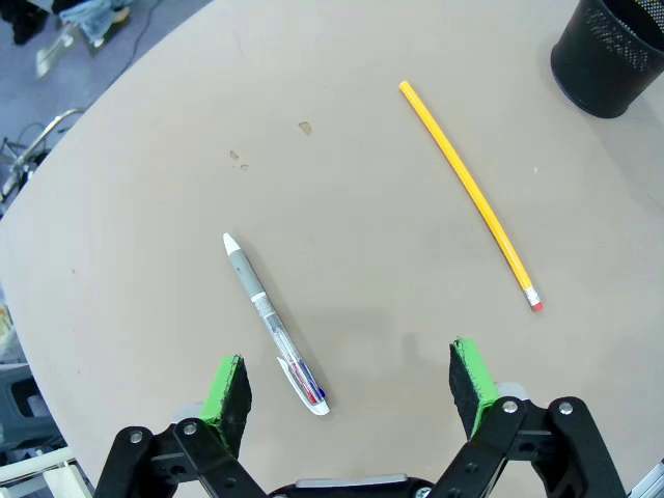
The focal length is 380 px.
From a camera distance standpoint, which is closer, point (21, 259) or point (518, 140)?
point (518, 140)

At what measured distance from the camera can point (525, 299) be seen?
0.755 feet

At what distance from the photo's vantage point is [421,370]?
237 millimetres

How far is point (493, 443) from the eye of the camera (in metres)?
0.08

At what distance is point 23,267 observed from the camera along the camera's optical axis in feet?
1.01

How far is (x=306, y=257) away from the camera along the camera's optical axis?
10.17 inches

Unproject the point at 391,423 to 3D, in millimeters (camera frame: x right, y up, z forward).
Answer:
(41, -116, 236)

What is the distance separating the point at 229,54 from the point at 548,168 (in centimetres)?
27.6

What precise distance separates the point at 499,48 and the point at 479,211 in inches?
5.62

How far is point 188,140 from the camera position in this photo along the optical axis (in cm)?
28.6

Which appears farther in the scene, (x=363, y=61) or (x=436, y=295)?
(x=363, y=61)

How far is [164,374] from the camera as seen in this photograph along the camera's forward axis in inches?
10.53

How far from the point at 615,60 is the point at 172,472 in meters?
0.30

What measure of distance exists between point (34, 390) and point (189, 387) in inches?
60.96

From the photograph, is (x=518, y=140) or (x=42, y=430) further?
(x=42, y=430)

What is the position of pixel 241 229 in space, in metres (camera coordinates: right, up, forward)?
(-0.066, 0.018, 0.269)

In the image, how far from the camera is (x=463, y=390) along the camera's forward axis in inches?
4.80
